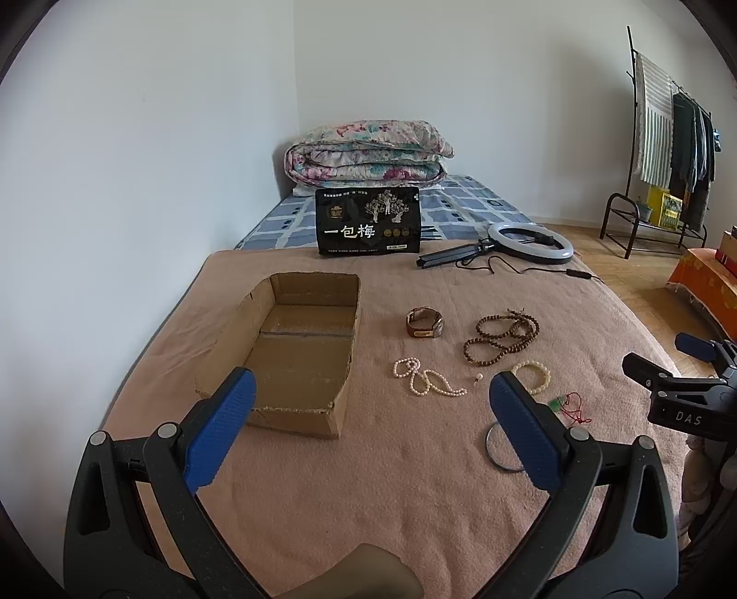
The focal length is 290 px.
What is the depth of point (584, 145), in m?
1.416
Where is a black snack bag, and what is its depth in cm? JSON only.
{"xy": [362, 221], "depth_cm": 62.3}
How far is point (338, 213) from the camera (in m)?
0.615
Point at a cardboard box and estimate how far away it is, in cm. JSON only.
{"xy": [293, 329], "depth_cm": 43.6}
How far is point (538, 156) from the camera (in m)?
1.515
